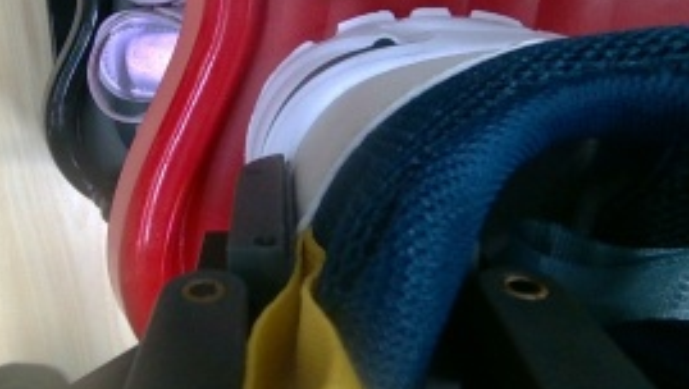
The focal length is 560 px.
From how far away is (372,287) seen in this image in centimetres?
7.4

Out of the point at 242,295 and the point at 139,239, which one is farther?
the point at 139,239

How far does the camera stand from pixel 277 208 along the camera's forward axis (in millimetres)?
90

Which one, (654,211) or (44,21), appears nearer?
(654,211)

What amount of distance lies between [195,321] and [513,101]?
50 mm

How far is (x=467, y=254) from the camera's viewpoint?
7.7cm

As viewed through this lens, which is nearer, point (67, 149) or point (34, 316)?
point (67, 149)

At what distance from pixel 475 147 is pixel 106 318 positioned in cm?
47.4

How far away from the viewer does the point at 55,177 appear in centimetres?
41.7

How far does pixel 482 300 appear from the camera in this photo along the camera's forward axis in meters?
0.07

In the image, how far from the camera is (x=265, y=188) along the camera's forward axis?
9.5 centimetres

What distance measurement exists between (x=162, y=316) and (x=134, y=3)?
282 mm

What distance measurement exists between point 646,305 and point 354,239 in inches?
1.78

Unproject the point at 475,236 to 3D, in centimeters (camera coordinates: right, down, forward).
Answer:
(1.7, 0.6, 7.8)

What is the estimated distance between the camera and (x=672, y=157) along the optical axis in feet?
0.29

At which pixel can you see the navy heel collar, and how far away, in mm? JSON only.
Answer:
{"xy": [531, 131], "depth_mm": 77}

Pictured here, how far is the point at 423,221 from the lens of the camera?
7.4cm

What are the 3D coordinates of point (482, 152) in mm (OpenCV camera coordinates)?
(18, -6, 76)
